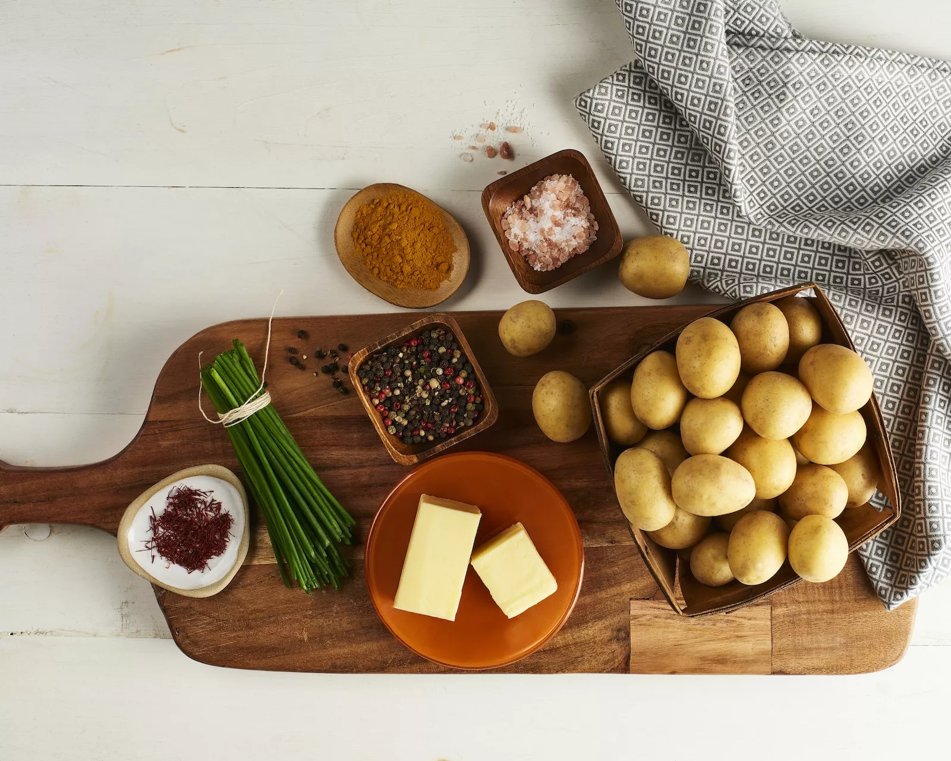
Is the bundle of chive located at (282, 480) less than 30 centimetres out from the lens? No.
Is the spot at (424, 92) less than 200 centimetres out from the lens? Yes.
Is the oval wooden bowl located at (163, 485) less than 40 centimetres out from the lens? No.
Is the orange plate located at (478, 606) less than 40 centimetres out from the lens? No.
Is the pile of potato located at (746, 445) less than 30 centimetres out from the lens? No.
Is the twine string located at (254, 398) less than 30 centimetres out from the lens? No.
